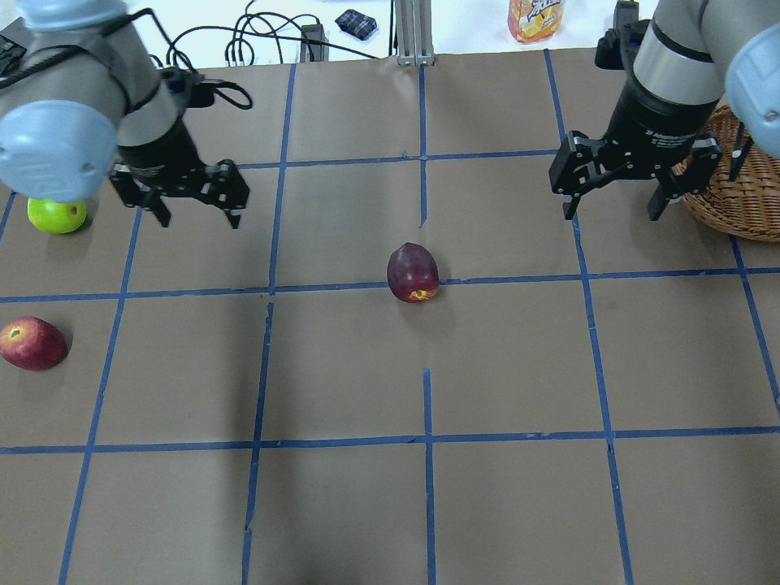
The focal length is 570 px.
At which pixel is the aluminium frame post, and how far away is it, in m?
(413, 18), 0.973 m
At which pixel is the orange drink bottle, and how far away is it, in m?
(529, 21), 1.144 m
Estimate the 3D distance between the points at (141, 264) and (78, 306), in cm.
11.5
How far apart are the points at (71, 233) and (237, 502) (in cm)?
54.0
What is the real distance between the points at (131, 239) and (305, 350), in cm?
36.8
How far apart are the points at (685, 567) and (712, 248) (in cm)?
46.2
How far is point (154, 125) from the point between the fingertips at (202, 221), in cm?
18.9
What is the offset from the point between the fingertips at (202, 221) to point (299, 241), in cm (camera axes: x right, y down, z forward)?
8.2, 0.8, 20.7
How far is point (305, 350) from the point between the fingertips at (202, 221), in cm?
24.3
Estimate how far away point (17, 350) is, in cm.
80.5
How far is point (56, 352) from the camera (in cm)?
84.8
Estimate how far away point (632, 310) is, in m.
0.845
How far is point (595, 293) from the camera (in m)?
0.863
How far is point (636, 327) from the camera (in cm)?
83.4
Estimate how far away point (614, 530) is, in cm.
72.5
